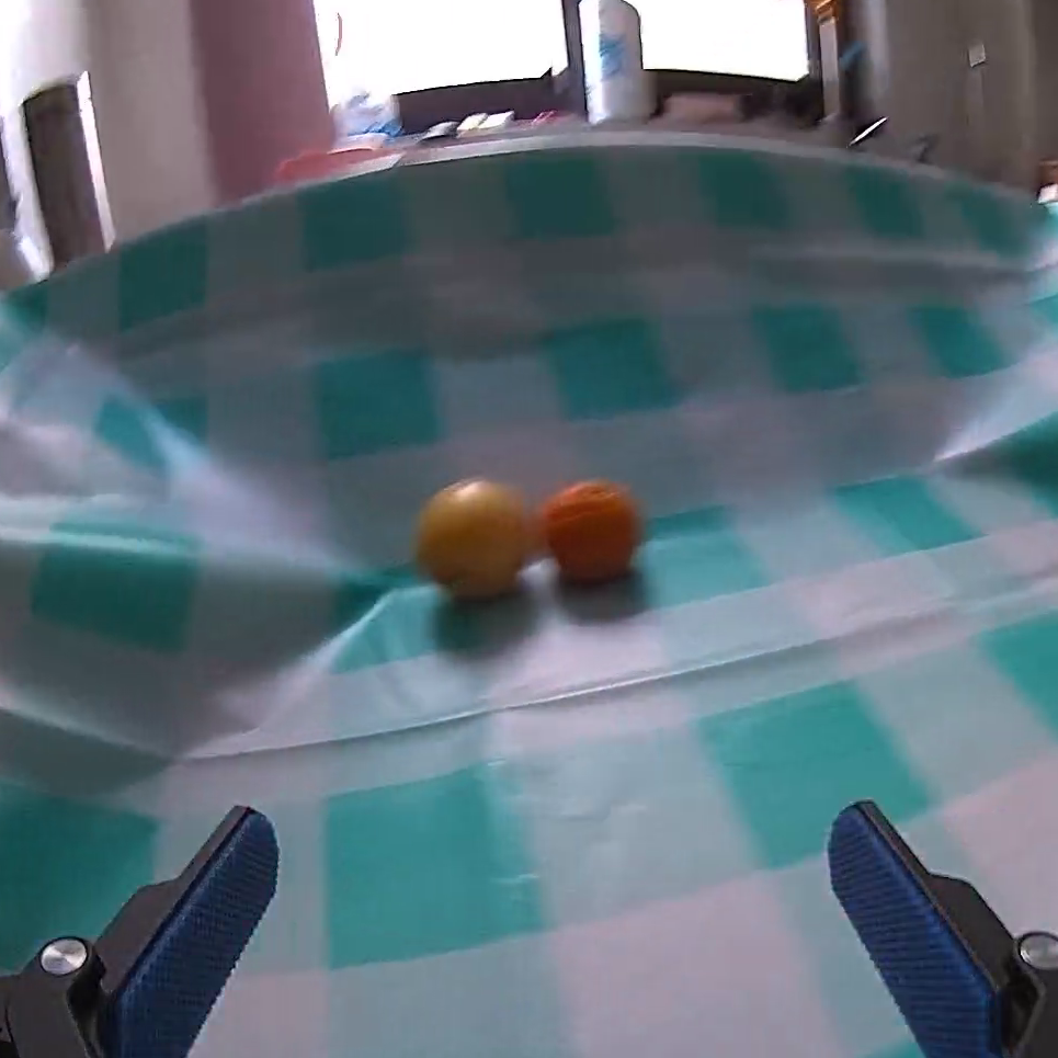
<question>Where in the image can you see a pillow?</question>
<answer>can't see any pillow</answer>
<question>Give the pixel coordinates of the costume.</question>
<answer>not visible</answer>
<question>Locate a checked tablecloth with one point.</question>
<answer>[669, 945]</answer>
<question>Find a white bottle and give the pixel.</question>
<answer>[614, 52]</answer>
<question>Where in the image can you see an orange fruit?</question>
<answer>[592, 531]</answer>
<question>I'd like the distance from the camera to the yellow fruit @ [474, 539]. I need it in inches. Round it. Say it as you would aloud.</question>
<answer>ten inches</answer>
